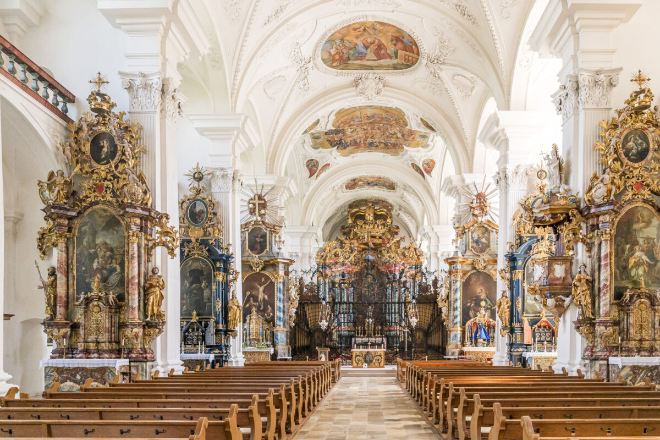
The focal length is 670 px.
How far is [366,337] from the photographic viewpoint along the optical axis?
85.8 feet

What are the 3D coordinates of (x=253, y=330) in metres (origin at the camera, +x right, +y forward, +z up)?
(-2.46, 21.48, -3.54)

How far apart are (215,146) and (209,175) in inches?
29.4

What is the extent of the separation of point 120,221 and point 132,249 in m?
0.45

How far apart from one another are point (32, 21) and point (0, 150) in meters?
4.82

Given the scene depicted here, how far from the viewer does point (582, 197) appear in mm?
10531

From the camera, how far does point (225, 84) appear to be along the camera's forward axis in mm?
16141

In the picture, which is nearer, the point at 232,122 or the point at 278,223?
the point at 232,122

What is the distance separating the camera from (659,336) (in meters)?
9.82

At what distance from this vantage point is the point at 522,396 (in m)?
7.27

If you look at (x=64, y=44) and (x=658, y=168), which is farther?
(x=64, y=44)

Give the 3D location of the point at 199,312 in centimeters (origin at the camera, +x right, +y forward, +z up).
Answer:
(-312, 1603, -221)

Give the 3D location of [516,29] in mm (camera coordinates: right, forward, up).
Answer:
(4225, 15180, 4313)

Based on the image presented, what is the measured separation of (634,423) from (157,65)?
8776mm

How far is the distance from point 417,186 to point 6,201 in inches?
863

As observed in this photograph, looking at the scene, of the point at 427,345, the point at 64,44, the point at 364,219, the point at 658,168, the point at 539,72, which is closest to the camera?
the point at 658,168

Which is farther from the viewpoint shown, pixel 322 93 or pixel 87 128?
pixel 322 93

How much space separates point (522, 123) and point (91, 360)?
11097 mm

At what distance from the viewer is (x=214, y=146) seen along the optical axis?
16.8 metres

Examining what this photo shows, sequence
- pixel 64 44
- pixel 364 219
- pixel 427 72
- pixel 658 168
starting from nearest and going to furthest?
pixel 658 168
pixel 64 44
pixel 427 72
pixel 364 219

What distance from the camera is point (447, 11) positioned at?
16.7 m

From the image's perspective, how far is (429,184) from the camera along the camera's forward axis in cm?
3073

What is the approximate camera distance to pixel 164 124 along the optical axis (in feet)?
36.8
